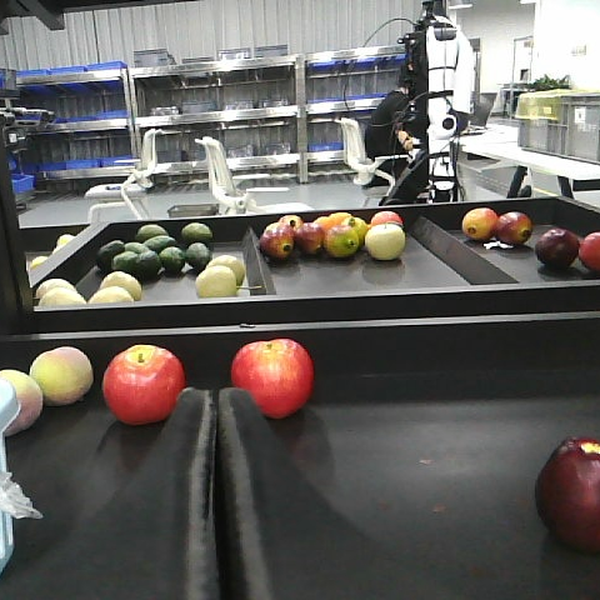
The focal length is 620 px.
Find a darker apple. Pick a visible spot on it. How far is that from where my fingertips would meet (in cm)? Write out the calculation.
Where the fingertips would meet: at (213, 436), depth ≈ 12.0 cm
Darker apple: at (578, 494), depth ≈ 47.1 cm
Ahead = object depth - fingertip depth = 47.1 - 12.0 = 35.1 cm
Right of the fingertips ≈ 27.7 cm
Down from the fingertips ≈ 13.0 cm
Total distance = √(ahead² + right² + down²) = √(35.1² + 27.7² + 13.0²) = 46.6 cm
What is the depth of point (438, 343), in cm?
80.8
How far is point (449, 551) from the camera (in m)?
0.50
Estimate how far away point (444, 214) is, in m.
1.55
